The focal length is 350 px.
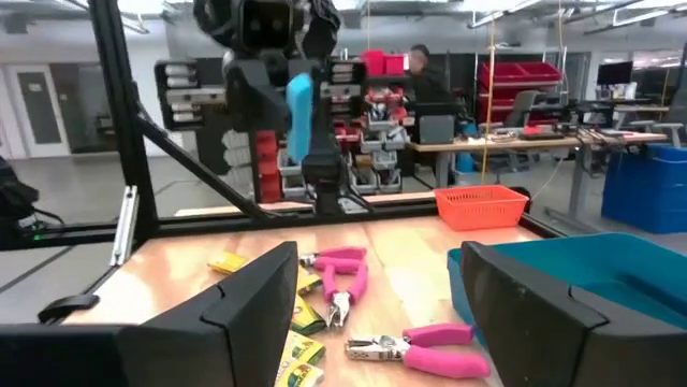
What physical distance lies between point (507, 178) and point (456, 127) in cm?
179.0

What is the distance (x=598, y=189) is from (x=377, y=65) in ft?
8.088

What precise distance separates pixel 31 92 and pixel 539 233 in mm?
5597

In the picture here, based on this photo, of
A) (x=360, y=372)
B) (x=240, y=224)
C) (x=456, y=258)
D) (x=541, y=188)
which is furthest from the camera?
(x=541, y=188)

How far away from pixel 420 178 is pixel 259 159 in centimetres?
173.9

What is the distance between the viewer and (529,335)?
72 mm

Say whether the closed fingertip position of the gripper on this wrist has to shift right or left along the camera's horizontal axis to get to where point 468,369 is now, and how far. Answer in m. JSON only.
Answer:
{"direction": "right", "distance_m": 0.100}

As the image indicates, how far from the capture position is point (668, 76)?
12.712 feet

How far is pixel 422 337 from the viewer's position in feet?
1.146

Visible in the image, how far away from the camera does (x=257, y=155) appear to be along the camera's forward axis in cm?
257.0

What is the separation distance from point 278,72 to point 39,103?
5.446m

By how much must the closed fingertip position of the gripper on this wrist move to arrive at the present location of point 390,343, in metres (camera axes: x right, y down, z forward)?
(0.035, 0.126, 0.232)

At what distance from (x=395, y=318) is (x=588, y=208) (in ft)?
11.200

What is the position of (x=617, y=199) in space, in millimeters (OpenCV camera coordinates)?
(2177, 27, 2743)

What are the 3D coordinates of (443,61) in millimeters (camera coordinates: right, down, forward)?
(1388, -1867, 4835)

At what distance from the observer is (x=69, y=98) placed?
428.9 centimetres

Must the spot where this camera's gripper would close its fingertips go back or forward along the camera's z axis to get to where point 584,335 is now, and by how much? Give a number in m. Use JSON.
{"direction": "back", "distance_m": 0.051}

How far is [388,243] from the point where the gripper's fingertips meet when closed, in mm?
508

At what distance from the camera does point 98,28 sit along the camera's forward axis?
564 millimetres

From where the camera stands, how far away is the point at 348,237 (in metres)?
0.642

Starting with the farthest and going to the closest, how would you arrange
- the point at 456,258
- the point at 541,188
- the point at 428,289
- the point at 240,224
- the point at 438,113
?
the point at 541,188 → the point at 438,113 → the point at 240,224 → the point at 428,289 → the point at 456,258

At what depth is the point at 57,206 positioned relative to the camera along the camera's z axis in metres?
3.202

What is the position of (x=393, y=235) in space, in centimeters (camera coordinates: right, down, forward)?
(9.0, 7.3, 63.9)

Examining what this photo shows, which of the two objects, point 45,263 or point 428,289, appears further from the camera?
point 45,263

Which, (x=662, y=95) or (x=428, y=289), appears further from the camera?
(x=662, y=95)

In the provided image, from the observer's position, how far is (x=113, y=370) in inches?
1.42
